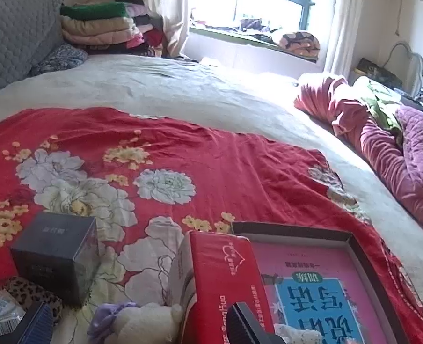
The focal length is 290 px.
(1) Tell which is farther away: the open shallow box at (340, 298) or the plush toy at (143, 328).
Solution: The open shallow box.
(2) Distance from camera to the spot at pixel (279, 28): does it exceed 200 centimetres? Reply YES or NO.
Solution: YES.
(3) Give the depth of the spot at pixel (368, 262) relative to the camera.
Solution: 38.4 centimetres.
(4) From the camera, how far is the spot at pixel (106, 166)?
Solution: 50.5 centimetres.
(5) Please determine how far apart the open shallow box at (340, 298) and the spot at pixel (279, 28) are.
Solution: 325.8 centimetres.
